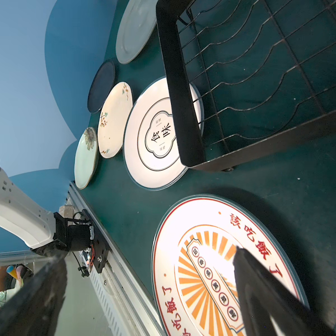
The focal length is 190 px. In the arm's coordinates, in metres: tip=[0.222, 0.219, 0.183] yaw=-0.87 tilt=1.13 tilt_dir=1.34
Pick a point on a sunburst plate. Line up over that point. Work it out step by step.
Sunburst plate: at (209, 261)
Spot straight below the gripper: (268, 243)
Gap right in the picture ≈ -0.081 m
Gap up in the picture ≈ -0.025 m
Picture right, in the arm's axes = (cos(yaw), sin(yaw)) = (cos(-0.87), sin(-0.87)) = (0.645, -0.764)
Picture up, in the arm's axes = (-sin(yaw), cos(yaw)) = (0.764, 0.645)
Move = gap right * picture right + gap up * picture up = -0.081 * (0.645, -0.764) + (-0.025) * (0.764, 0.645) = (-0.071, 0.046) m
Target = tip + move = (0.222, 0.219) + (-0.071, 0.046) = (0.151, 0.265) m
Length of the move = sqrt((-0.071)^2 + 0.046^2) = 0.085 m
Already lined up (within 0.02 m)? 0.085 >= 0.02, so no
